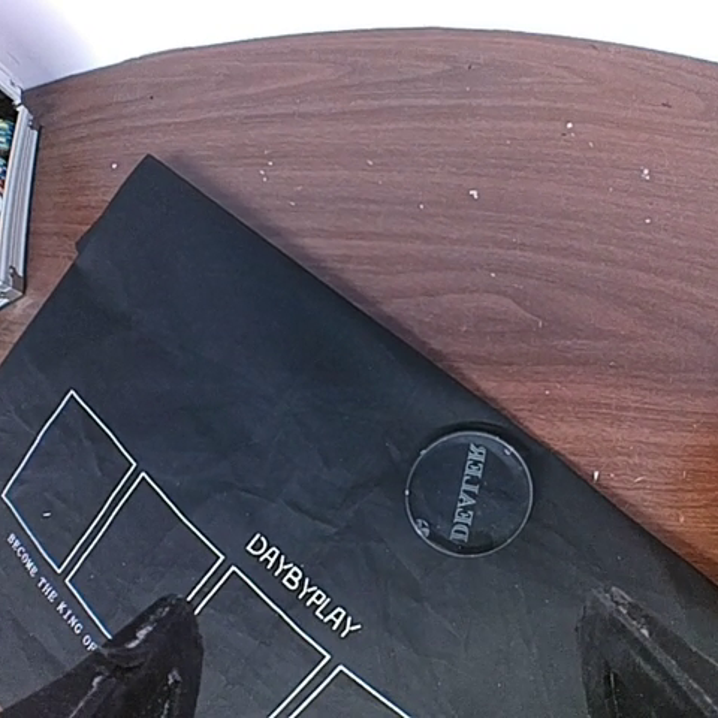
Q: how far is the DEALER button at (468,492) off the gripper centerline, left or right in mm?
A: 40 right
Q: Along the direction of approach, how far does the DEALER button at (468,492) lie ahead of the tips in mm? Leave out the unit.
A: 125
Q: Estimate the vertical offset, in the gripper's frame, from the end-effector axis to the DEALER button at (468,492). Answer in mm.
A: 64 down
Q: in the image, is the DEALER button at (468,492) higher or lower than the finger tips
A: higher
